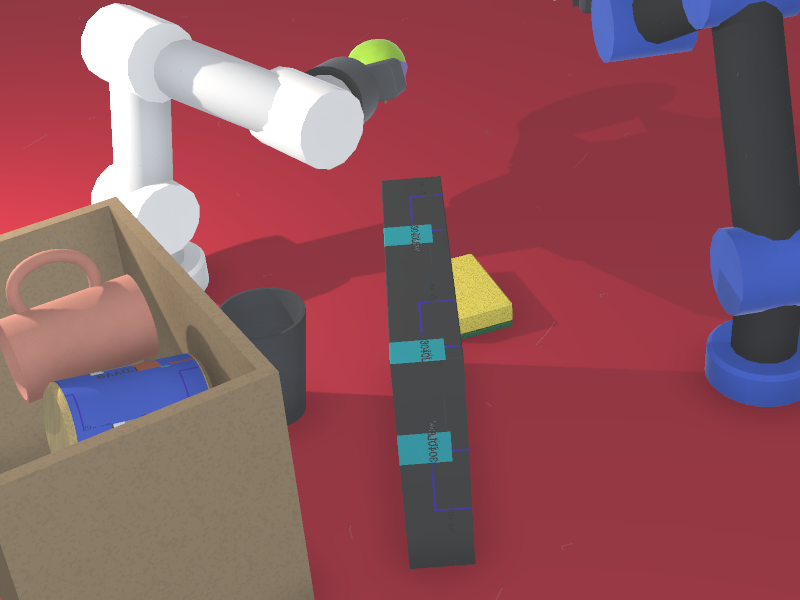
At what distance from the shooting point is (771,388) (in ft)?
3.638

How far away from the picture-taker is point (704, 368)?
1.177m

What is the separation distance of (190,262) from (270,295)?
0.212m

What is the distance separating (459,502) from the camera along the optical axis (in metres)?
0.958

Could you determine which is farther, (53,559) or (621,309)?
(621,309)

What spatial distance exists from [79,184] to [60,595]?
32.16 inches

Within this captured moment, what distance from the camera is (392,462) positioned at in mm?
1101

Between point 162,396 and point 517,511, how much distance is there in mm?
309

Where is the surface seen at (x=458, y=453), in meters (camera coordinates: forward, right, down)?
(0.932, 0.042, 0.111)

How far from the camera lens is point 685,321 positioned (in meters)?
1.240

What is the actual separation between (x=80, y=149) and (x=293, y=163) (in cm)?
29.0

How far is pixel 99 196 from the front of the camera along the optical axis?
1.292m

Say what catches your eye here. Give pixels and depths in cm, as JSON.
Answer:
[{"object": "mug", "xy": [74, 327], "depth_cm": 93.2}]

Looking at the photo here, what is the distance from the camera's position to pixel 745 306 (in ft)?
3.517

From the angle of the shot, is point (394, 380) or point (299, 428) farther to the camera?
point (299, 428)

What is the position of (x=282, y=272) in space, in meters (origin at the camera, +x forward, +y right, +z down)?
(1.367, -0.125, -0.029)

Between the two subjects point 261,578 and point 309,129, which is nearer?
point 261,578

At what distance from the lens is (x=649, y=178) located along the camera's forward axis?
1476mm
